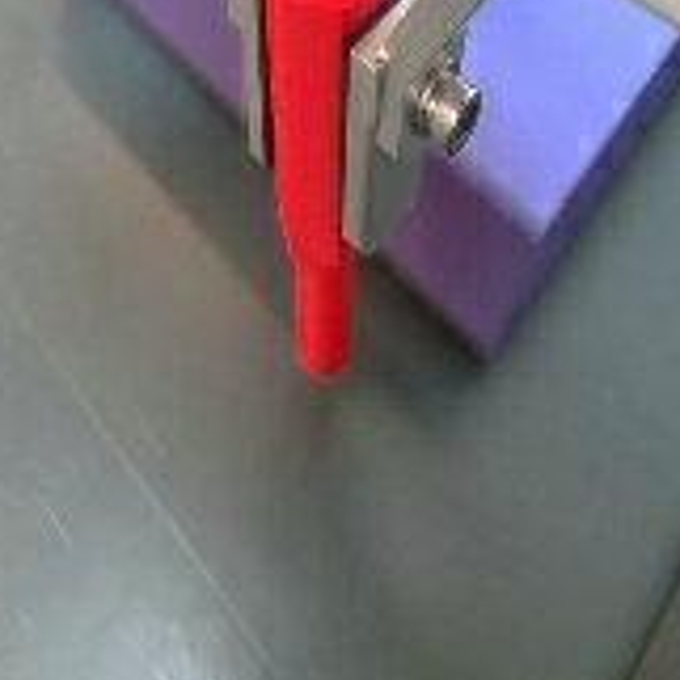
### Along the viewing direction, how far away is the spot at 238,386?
The estimated depth of the spot at 238,386 from the camera is 20.7 centimetres.

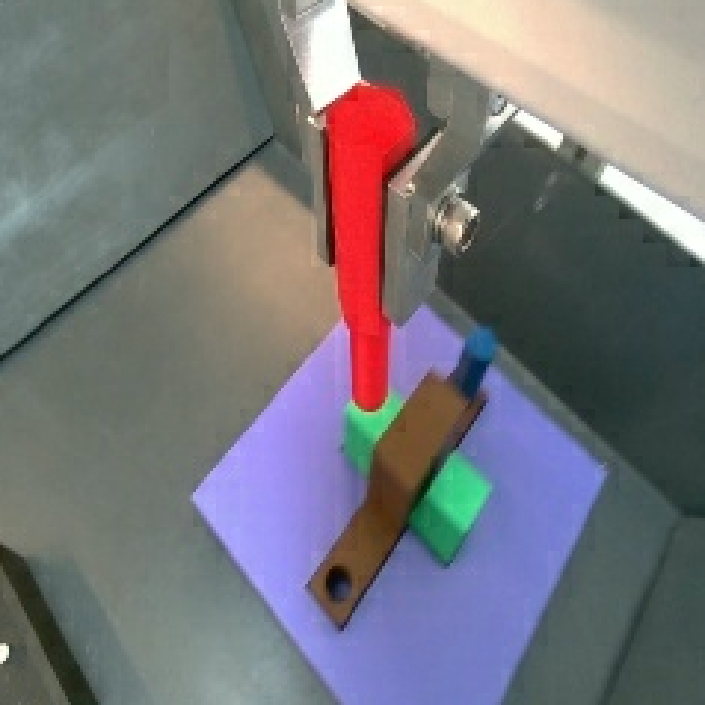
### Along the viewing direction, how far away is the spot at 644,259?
The estimated depth of the spot at 644,259 from the camera is 34.0 centimetres.

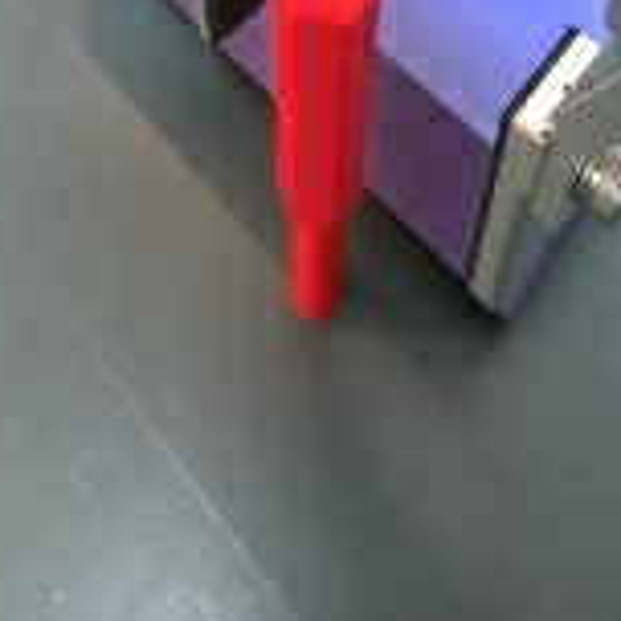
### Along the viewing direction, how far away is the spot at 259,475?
The estimated depth of the spot at 259,475 from the camera is 19.2 centimetres.

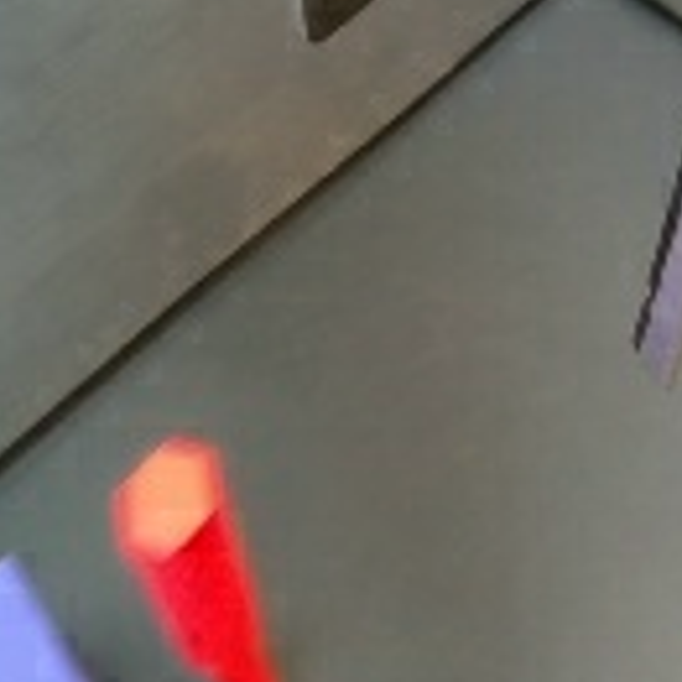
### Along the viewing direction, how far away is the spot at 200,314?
The estimated depth of the spot at 200,314 from the camera is 35.4 centimetres.

